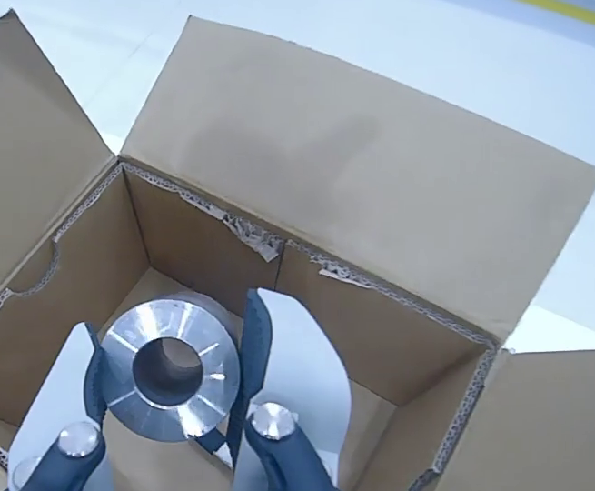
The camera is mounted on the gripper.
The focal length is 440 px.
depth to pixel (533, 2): 1975 millimeters
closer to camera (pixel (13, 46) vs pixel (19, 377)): Pixel (13, 46)
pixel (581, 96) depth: 1729 millimeters
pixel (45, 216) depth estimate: 303 millimeters
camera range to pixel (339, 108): 330 millimeters
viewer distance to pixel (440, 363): 337 millimeters
